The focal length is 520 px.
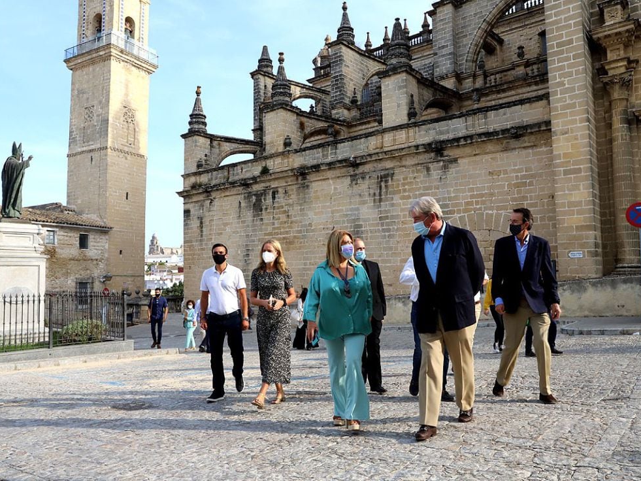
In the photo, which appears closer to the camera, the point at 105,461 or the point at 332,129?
the point at 105,461

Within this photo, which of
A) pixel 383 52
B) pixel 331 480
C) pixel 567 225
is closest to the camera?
pixel 331 480

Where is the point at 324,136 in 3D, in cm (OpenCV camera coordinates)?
(18, -459, 2323)

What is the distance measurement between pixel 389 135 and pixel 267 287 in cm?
1246

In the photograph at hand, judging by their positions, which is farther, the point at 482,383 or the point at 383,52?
the point at 383,52

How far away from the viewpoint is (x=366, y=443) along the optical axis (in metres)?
3.42

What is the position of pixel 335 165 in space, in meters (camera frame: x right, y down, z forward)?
(0.51, -2.54, 17.81)

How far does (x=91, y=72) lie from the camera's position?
33.6m

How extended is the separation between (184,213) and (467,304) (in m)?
20.8

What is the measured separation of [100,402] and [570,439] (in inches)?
166

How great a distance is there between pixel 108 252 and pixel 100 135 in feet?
23.8

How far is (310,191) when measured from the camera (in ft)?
61.3

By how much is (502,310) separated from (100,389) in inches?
176

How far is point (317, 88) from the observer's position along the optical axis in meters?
27.2

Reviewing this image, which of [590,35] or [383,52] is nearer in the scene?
[590,35]

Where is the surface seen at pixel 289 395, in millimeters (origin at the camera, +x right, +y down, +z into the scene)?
(-302, 1527, 5193)

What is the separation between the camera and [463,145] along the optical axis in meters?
14.9

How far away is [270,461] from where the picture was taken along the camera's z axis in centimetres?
313

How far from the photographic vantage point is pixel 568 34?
500 inches

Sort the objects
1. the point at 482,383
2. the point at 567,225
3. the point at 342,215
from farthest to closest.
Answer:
the point at 342,215 → the point at 567,225 → the point at 482,383

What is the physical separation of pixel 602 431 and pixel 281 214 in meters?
16.5

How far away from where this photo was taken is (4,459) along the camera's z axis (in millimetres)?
3417

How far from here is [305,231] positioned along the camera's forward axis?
18791 mm
